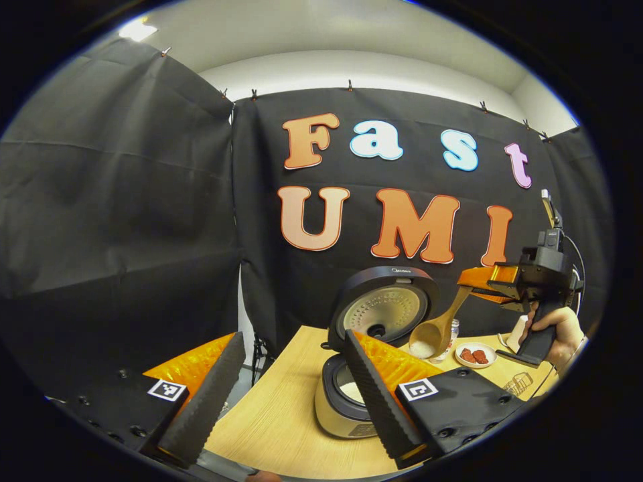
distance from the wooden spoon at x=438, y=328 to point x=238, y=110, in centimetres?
119.2 centimetres.

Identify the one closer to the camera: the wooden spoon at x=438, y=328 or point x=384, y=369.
Point x=384, y=369.

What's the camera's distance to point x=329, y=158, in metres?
0.810 metres.

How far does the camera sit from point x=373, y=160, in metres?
0.786 metres.

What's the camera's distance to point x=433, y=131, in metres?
0.730 metres.

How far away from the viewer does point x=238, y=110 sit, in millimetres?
809 millimetres.

